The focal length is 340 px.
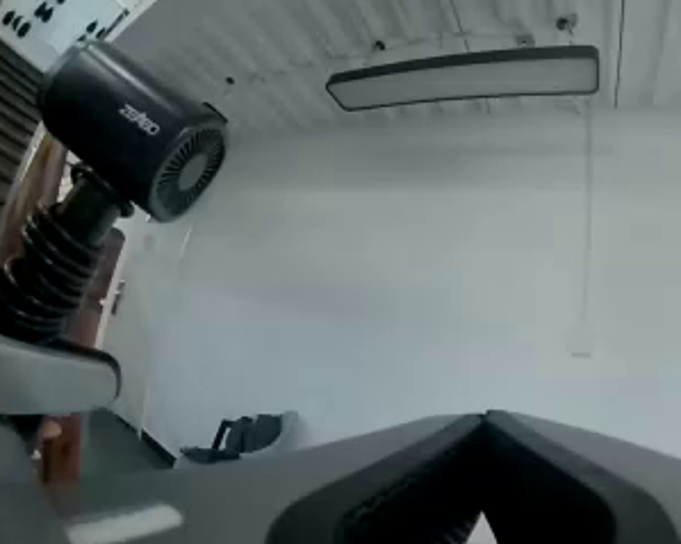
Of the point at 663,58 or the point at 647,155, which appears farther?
the point at 647,155

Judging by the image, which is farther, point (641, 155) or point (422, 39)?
point (422, 39)

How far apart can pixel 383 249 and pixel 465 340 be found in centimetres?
66.8

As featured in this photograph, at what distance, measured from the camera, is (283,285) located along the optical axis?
2.197 metres

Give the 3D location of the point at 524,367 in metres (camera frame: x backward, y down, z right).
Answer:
(-1.233, 0.410, 0.715)

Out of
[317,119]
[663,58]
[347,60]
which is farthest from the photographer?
[317,119]

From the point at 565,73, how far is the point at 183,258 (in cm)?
302.7

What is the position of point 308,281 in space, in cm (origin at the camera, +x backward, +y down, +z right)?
(-208.3, 5.2, -18.3)

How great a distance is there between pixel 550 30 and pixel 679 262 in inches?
46.24

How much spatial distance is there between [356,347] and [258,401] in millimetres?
726

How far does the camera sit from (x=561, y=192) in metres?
1.331

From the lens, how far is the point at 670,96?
0.996 metres

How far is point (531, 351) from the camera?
1.233 m

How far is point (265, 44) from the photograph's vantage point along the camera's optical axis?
1876 millimetres

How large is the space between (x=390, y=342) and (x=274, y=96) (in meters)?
1.845

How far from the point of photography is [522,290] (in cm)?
132.6

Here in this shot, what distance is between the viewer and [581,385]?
107.2 centimetres

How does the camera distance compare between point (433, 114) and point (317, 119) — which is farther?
point (317, 119)

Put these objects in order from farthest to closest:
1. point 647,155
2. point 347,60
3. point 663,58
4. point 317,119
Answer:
1. point 317,119
2. point 347,60
3. point 647,155
4. point 663,58

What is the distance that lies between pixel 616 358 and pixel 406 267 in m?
1.063

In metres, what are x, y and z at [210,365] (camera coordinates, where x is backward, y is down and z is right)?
(-2.395, 0.606, -0.874)

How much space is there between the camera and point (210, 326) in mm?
2511

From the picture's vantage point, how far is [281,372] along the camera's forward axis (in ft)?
6.577
